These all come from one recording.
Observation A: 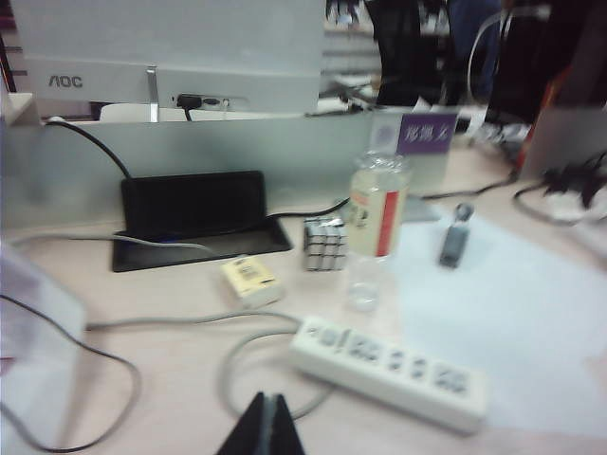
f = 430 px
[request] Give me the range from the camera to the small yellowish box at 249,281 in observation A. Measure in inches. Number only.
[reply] 21.6
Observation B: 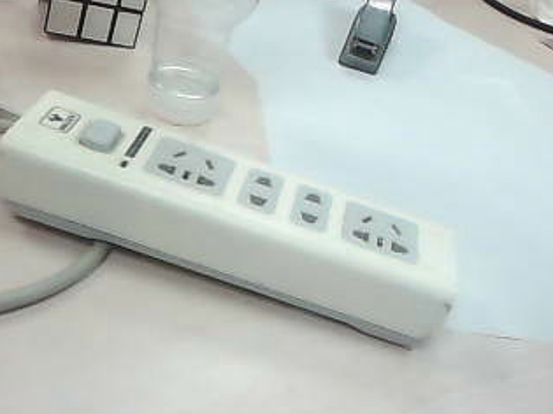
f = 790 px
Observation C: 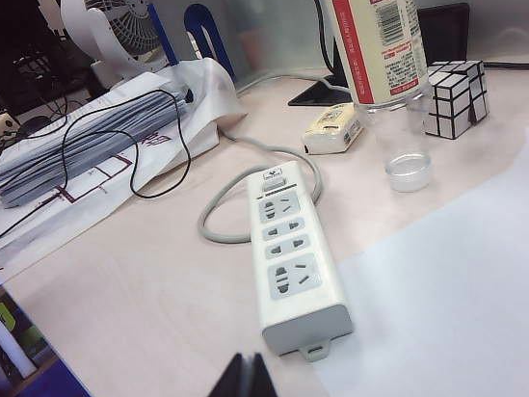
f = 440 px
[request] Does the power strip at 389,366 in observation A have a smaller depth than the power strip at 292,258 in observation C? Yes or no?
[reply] No.
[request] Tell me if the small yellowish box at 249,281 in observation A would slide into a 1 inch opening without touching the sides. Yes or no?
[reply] No.
